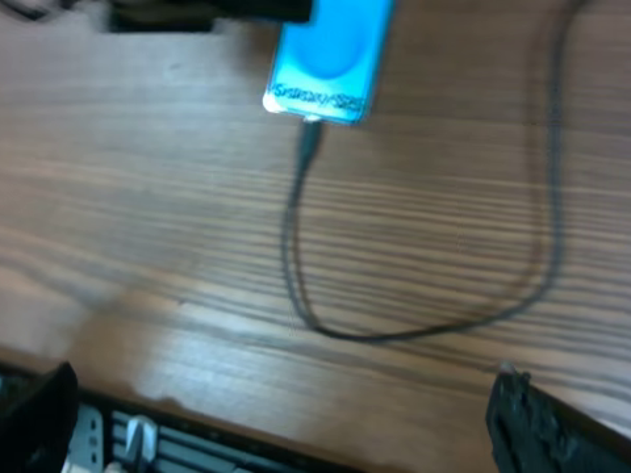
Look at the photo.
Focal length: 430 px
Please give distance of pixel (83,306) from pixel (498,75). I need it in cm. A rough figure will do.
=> 39 centimetres
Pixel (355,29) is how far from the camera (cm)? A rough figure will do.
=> 28 centimetres
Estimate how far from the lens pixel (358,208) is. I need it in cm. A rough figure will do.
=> 30 centimetres
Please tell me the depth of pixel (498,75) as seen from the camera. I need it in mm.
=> 269 millimetres
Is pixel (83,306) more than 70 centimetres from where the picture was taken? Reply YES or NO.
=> NO
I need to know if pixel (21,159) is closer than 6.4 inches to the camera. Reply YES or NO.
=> NO
